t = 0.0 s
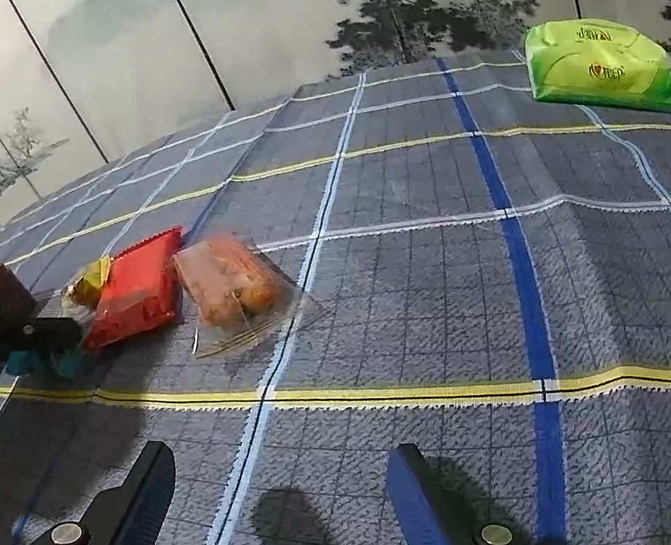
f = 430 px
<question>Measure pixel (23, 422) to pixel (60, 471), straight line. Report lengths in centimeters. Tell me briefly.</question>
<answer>Around 6.6 cm.</answer>
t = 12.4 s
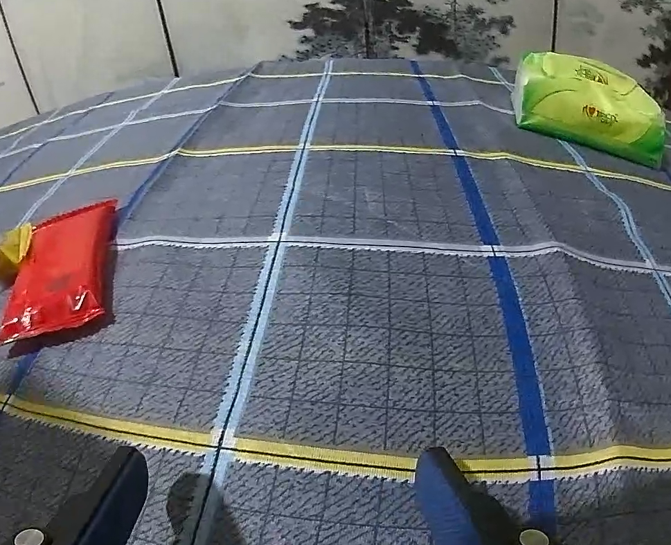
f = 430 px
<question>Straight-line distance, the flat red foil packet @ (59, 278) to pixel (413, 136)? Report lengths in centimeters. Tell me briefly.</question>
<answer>Close to 24.7 cm.</answer>
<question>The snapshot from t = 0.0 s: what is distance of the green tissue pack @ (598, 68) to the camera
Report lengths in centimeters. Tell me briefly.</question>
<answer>Estimated at 26.6 cm.</answer>
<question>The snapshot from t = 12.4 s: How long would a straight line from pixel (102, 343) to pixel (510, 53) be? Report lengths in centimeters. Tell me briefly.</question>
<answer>Roughly 111.2 cm in a straight line.</answer>
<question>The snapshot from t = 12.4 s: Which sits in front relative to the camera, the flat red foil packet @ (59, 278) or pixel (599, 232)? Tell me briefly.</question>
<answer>The flat red foil packet @ (59, 278) is nearer the lens.</answer>
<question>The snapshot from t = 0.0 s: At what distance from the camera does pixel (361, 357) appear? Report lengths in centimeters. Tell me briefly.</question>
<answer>Somewhere near 16.3 cm.</answer>
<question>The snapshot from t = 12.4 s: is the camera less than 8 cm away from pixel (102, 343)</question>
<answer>no</answer>
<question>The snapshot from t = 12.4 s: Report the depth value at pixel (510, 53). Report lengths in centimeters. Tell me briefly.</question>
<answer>Approximately 92.0 cm.</answer>
